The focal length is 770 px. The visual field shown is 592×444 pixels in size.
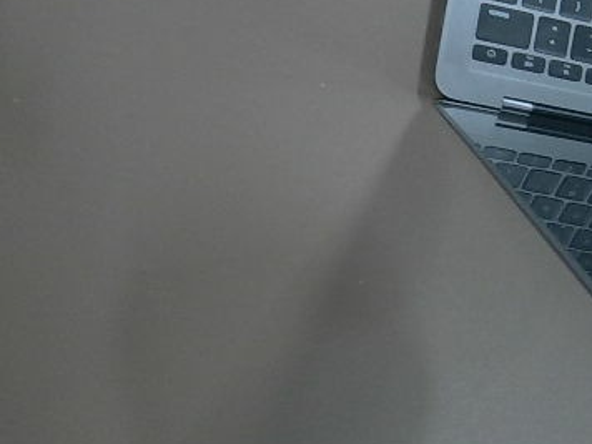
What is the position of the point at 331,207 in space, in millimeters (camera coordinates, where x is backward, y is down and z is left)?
(-339, -7, -16)

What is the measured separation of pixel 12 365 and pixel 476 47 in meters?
0.233

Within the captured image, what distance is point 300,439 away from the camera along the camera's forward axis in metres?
0.348

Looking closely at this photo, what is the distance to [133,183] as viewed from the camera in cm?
32.4

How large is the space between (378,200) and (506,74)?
8.1 centimetres

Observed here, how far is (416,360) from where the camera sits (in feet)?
1.159

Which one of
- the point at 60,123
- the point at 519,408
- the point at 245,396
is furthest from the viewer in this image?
the point at 519,408

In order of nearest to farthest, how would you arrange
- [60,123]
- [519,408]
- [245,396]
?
[60,123], [245,396], [519,408]

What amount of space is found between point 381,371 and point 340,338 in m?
0.025

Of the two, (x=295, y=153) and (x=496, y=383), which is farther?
(x=496, y=383)

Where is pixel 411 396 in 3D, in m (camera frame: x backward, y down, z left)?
(-0.355, 0.080, -0.053)

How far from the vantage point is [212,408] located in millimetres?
340

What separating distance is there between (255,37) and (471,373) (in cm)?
18.1

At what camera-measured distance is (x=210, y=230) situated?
0.331 m

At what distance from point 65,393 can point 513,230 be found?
0.206 metres

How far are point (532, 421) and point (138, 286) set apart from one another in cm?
19.4

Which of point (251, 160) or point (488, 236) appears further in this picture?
point (488, 236)

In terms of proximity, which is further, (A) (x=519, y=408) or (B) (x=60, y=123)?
(A) (x=519, y=408)

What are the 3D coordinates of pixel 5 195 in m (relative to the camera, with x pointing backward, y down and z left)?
(-0.316, -0.011, 0.113)

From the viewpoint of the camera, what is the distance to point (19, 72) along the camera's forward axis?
12.28 inches

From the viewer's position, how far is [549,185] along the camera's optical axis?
0.851 ft

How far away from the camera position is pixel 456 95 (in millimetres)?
334

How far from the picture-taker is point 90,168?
1.050 feet
